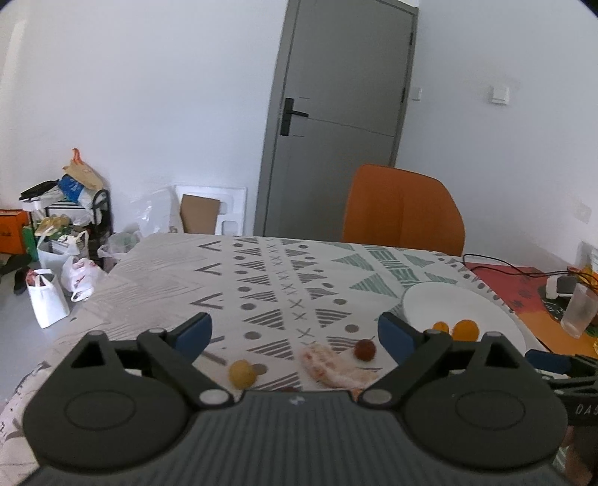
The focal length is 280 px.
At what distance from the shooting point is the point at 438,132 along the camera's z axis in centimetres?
131.7

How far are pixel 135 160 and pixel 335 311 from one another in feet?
5.501

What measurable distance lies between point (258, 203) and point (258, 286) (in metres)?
1.401

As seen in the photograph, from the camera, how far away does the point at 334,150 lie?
1.681 m

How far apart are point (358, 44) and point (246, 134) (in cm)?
94.7

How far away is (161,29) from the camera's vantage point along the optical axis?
1.143 m

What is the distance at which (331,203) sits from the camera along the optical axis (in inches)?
71.71

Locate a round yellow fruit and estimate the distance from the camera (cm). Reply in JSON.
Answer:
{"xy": [242, 373], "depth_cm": 23.4}

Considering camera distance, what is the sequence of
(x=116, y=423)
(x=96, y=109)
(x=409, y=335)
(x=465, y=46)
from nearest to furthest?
(x=116, y=423), (x=409, y=335), (x=465, y=46), (x=96, y=109)

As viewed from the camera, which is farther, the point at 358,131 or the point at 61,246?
the point at 358,131

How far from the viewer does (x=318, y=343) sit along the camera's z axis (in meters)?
0.297

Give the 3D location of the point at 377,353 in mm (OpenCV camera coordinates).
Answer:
(96, 123, 308)

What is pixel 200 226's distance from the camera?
1663 mm

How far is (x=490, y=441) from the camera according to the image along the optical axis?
36mm

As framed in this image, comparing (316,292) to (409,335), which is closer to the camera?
(409,335)

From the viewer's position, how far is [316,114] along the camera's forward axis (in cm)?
156.5

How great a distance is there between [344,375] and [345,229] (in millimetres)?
560

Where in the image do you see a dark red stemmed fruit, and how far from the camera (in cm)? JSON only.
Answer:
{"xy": [364, 350], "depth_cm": 29.2}

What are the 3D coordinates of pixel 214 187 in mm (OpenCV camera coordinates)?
(-514, -392, 1649)
